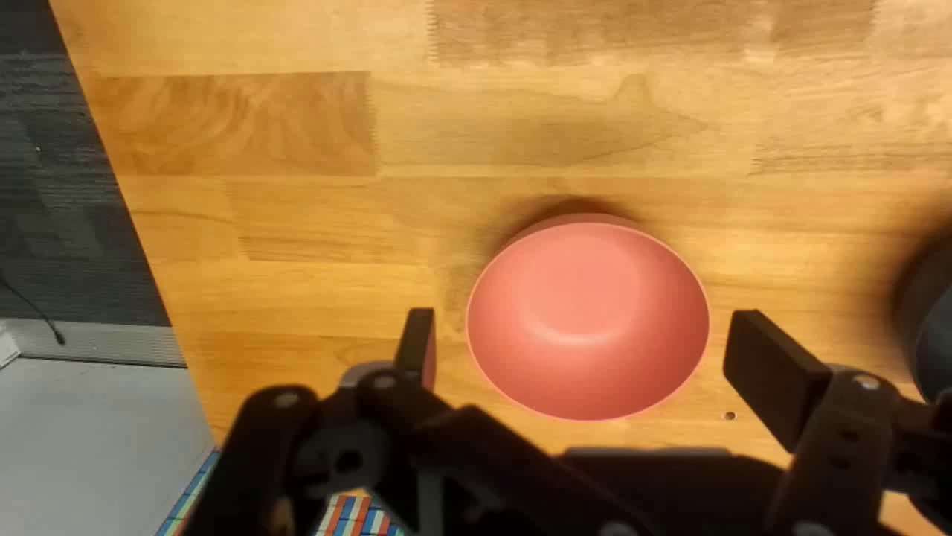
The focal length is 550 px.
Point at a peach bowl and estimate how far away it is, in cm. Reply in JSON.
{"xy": [587, 320], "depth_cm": 45.6}
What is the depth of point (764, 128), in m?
0.365
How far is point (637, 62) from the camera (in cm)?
35.6
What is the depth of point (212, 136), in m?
0.418
